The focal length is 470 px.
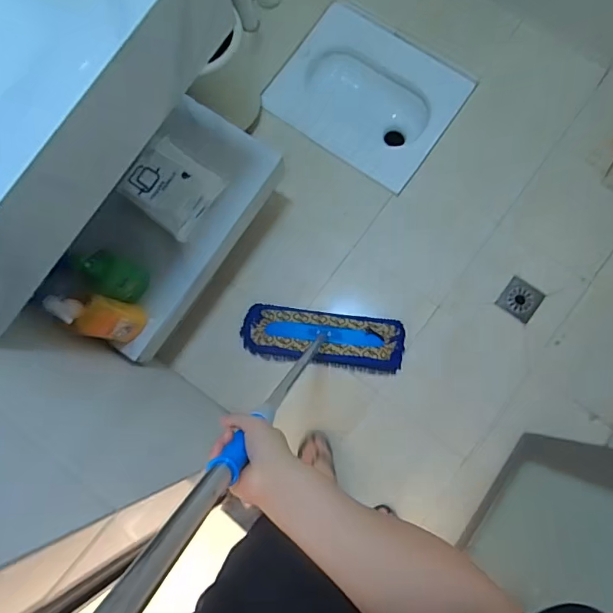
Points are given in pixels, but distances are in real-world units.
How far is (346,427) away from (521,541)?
53.2cm

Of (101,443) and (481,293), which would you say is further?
(481,293)

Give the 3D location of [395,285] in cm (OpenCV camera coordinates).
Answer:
(26.5, -6.2, 138.5)

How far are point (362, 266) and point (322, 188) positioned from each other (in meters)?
0.273

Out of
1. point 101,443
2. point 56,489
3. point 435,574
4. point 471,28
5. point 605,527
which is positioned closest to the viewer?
point 435,574

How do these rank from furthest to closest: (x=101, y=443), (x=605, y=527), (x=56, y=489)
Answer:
(x=101, y=443) → (x=56, y=489) → (x=605, y=527)

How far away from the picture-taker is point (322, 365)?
4.495 ft

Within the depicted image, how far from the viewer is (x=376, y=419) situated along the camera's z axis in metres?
1.328

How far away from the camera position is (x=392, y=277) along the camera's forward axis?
4.558 ft

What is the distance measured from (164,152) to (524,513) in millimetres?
1183

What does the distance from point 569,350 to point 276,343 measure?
0.863m

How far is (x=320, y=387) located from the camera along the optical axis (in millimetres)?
1371

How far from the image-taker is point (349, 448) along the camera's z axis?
52.23 inches

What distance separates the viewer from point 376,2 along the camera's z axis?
5.348 ft

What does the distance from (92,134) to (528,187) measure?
4.126 feet

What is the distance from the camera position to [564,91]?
57.31 inches

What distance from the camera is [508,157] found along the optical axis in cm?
153.3

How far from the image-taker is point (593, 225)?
1.424 meters

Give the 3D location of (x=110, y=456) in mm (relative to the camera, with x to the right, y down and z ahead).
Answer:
(-437, 336, 1050)

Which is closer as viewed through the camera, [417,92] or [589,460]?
[589,460]

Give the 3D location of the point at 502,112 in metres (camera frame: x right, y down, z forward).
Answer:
(0.638, -0.630, 1.522)

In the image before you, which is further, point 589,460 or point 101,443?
point 101,443

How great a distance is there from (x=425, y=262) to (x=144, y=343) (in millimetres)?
810
